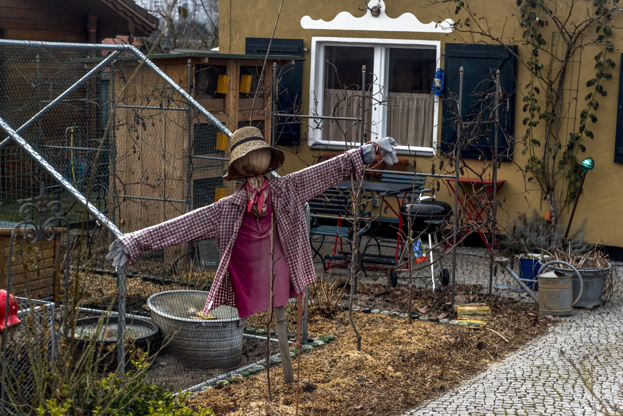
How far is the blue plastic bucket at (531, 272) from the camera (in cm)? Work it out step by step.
Edge pixels: (534, 257), (534, 290)
Actual size ≈ 35.3 cm
Size in the image = 290 - 257 = 33 px
Focal length ≈ 700 px
Depth = focal length · actual size / size in the image = 700 · 35.3 / 33 = 748.8 cm
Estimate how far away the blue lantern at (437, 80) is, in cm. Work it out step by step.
Edge pixels: (439, 68), (436, 95)
Actual size ≈ 38.1 cm
Size in the image = √((439 - 436)² + (95 - 68)²) = 27 px
Depth = focal length · actual size / size in the image = 700 · 38.1 / 27 = 987.8 cm
